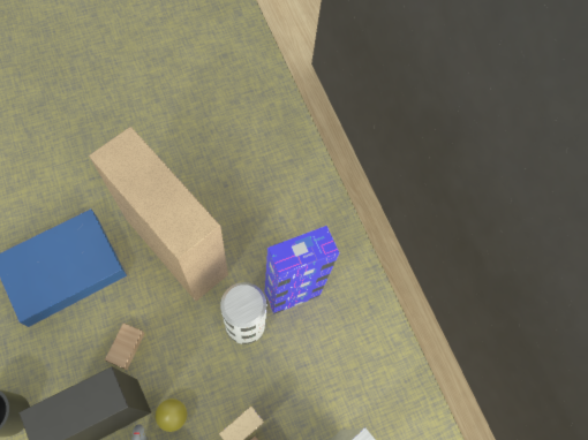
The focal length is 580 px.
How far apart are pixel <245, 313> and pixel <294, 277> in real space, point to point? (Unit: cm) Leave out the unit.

7.5

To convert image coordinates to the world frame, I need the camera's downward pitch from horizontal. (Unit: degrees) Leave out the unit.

69

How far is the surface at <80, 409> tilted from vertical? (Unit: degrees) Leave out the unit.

90

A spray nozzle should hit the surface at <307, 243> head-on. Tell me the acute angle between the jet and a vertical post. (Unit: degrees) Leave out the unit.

0

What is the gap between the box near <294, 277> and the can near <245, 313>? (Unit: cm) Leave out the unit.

1.5

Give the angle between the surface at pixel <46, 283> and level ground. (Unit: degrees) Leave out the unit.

0

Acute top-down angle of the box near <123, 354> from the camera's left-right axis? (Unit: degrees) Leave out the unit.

69

